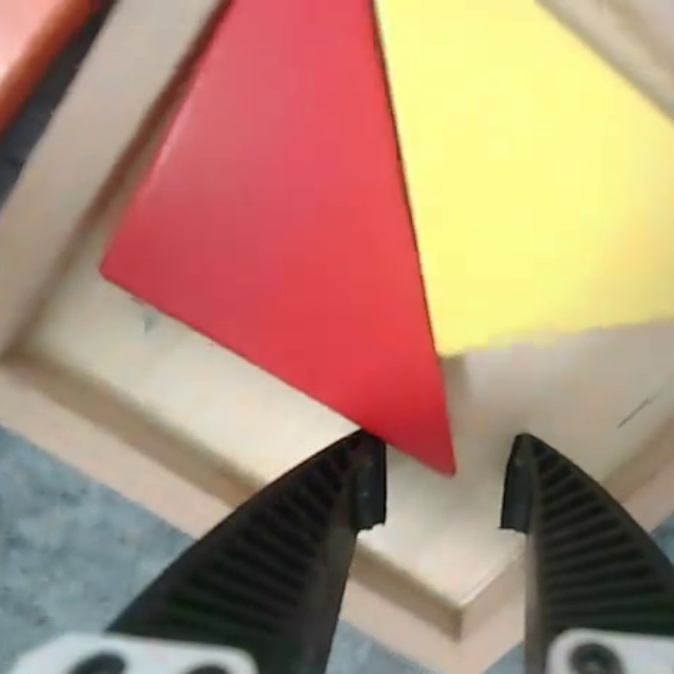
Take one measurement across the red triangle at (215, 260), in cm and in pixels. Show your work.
True size ≈ 5.6 cm
Edges: (111, 280), (409, 224)
Apparent size = √((409 - 111)² + (280 - 224)²) = 303 px
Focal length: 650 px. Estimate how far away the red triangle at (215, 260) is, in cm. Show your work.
Depth = focal length · true size / apparent size = 650 · 5.6 / 303 = 12.0 cm
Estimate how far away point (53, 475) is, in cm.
14.1
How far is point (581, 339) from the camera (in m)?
0.13
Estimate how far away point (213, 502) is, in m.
0.14
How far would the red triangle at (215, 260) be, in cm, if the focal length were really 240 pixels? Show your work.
Depth = focal length · true size / apparent size = 240 · 5.6 / 303 = 4.4 cm
